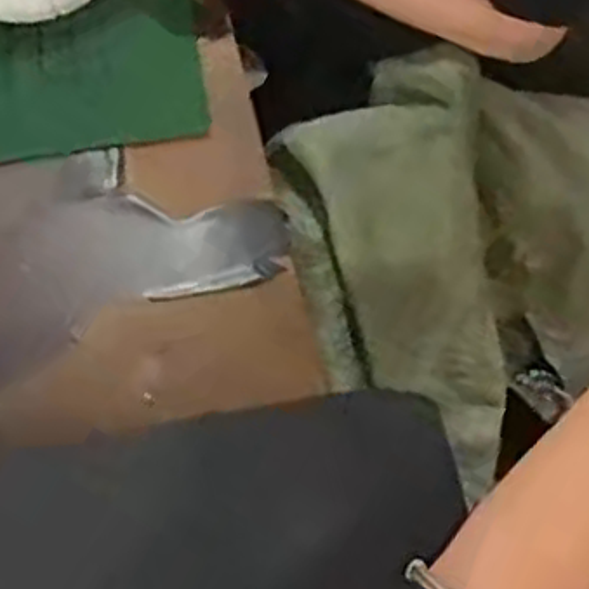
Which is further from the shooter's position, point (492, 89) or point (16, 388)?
point (492, 89)

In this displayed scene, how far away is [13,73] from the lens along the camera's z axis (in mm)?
885

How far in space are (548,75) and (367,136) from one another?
0.55 meters

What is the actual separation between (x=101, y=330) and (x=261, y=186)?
182mm

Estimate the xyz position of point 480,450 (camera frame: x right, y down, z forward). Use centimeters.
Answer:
(13.7, 11.4, 75.9)

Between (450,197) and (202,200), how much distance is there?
0.20 metres

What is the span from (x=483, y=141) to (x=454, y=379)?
0.741ft

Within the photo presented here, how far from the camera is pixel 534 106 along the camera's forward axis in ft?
3.07

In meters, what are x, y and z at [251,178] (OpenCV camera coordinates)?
(-0.036, -0.098, 0.846)

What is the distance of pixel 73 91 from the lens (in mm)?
880

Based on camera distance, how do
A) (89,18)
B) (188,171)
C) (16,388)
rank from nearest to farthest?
(16,388), (188,171), (89,18)

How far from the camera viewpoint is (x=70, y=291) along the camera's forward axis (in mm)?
789

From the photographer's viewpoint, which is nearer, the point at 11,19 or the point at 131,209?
the point at 131,209

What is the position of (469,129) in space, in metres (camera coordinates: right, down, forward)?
(0.151, -0.142, 0.863)

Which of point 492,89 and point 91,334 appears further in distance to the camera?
point 492,89

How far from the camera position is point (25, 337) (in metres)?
0.77

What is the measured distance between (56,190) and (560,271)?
0.42m

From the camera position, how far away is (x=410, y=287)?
2.644ft

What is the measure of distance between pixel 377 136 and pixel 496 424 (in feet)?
0.84

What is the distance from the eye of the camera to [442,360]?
78.4 cm

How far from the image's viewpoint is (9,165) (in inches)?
33.03

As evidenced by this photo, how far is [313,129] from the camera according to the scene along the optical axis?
844mm

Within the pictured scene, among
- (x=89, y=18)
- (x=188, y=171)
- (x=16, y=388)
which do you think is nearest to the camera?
(x=16, y=388)
